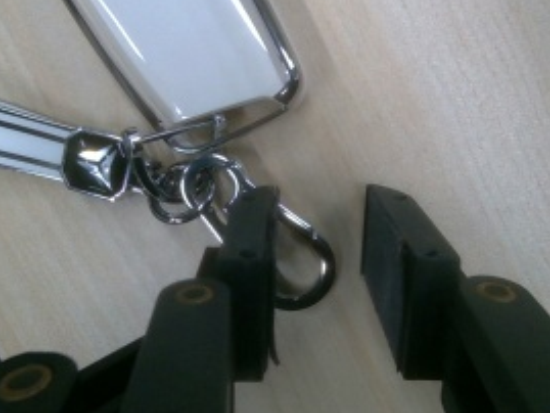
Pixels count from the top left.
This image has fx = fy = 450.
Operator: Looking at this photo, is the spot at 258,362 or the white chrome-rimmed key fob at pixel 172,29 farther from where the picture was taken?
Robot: The white chrome-rimmed key fob at pixel 172,29.
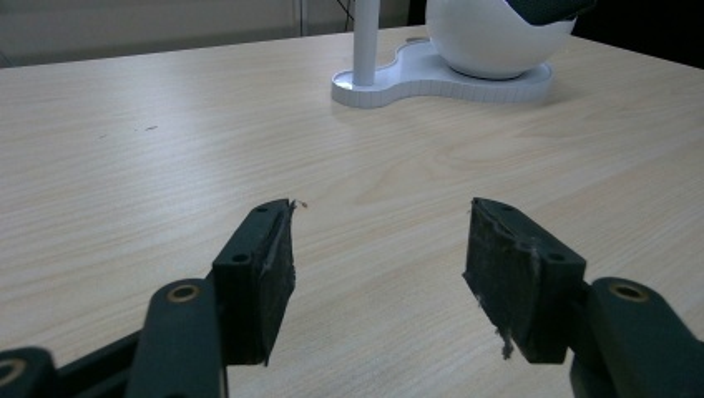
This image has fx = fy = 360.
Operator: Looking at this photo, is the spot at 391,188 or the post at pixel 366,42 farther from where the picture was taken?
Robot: The post at pixel 366,42.
